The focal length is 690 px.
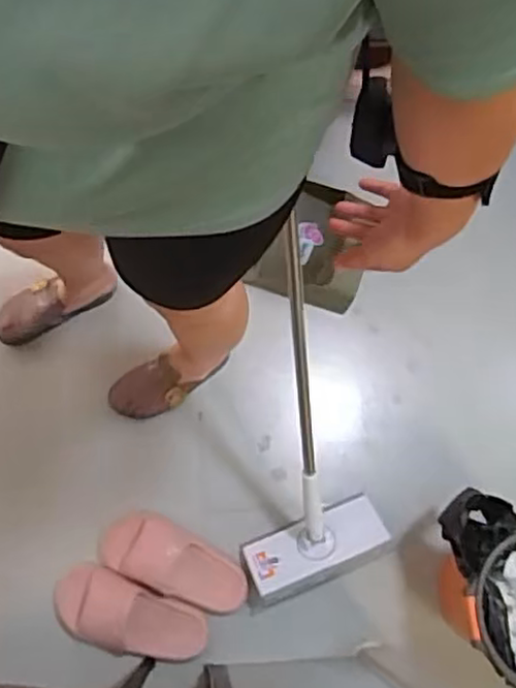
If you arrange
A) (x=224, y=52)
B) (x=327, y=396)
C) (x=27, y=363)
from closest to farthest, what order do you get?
(x=224, y=52), (x=327, y=396), (x=27, y=363)

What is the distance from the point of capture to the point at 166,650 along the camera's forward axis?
1.207 m

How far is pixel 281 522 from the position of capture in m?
1.311

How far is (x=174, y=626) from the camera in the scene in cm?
120.6

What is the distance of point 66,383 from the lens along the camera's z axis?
1.614 meters

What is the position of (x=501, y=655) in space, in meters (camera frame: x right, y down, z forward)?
(0.342, 0.433, 1.064)

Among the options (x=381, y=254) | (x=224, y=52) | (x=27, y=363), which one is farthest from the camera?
(x=27, y=363)

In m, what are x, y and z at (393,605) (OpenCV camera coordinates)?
(0.231, 0.444, 1.278)

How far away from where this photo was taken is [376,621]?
1.271 m

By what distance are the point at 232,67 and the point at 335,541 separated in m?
1.160

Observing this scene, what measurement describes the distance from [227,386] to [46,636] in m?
0.635

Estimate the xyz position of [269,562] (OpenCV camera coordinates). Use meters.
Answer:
(0.017, 0.365, 1.240)

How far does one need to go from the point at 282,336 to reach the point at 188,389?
0.208m

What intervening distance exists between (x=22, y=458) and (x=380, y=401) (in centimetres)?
79.1

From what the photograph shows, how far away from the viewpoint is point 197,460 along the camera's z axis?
1299mm

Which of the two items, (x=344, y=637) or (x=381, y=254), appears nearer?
(x=381, y=254)

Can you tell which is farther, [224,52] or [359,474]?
[359,474]

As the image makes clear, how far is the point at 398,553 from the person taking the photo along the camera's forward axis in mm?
1320

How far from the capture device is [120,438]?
162.3 cm

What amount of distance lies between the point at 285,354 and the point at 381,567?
1.355 ft

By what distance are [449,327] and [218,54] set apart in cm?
132.1

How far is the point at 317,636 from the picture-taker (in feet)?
4.181
